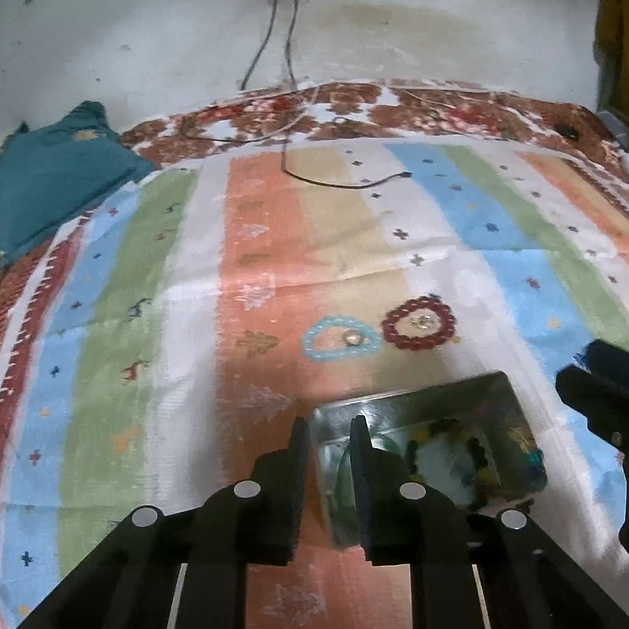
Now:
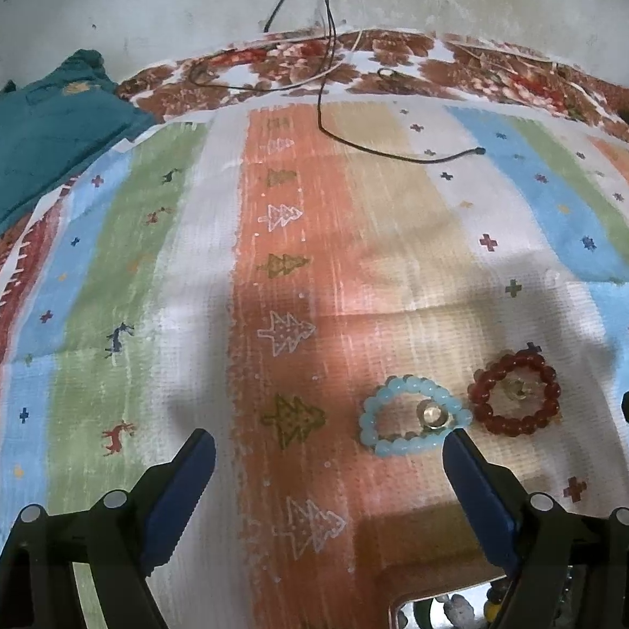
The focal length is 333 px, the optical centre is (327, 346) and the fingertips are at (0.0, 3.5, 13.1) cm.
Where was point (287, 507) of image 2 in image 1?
[250, 390]
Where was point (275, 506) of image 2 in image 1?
[242, 389]
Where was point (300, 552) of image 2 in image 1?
[257, 419]
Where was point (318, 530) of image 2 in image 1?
[271, 404]
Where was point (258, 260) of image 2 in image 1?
[236, 257]
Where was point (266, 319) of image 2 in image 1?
[241, 290]
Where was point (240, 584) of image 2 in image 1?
[214, 444]
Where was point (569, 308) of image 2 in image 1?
[464, 269]
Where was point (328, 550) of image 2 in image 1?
[277, 418]
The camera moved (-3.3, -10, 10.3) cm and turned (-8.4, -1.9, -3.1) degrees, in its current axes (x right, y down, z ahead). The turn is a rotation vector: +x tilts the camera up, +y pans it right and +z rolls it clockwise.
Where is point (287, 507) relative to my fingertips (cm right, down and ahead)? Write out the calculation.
Same point in image 1: (250, 390)
Lens distortion: too large to triangulate
Depth: about 18.1 cm
Right of the camera: about -2.4 cm
Down from the camera: about 9.6 cm
From the fingertips = (right, down, depth) - fingertips = (-2.4, 9.6, 18.1) - (0.0, 3.5, 13.1) = (-2.4, 6.1, 5.0) cm
Is that point where the fingertips would close? no
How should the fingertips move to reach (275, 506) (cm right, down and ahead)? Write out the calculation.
Same point in image 1: (242, 389)
Lens distortion: too large to triangulate
Depth: about 18.2 cm
Right of the camera: about -3.2 cm
Down from the camera: about 9.6 cm
From the fingertips = (right, down, depth) - fingertips = (-3.2, 9.6, 18.2) - (0.0, 3.5, 13.1) = (-3.2, 6.1, 5.1) cm
Is that point where the fingertips would close? no
